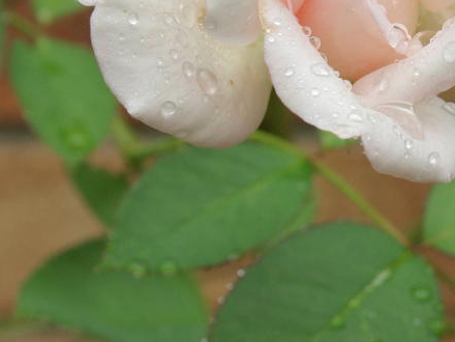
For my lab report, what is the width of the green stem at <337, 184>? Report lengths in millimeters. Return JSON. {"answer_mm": 2}
